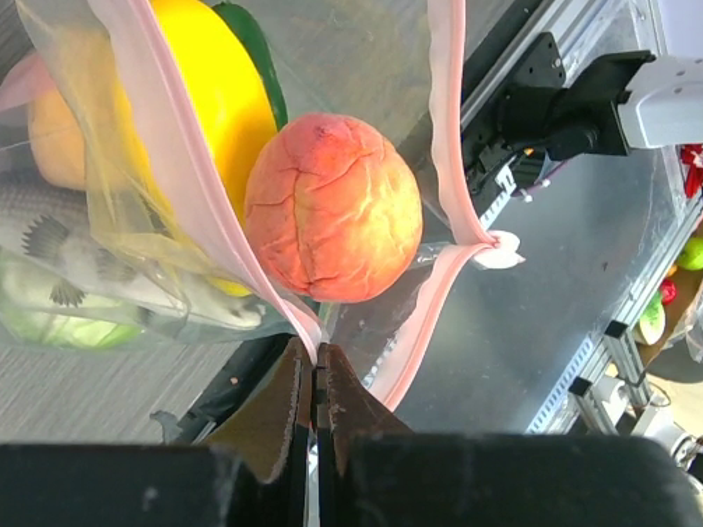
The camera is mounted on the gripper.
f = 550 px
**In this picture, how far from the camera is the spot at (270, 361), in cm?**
Looks like 49.1 cm.

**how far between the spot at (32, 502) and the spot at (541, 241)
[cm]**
I get 72.8 cm.

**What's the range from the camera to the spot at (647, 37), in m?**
0.743 m from the camera.

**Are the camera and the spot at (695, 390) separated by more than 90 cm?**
yes

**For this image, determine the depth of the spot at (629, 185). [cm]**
I'd say 81.6 cm.

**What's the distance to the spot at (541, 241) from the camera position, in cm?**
I'd estimate 70.8 cm.

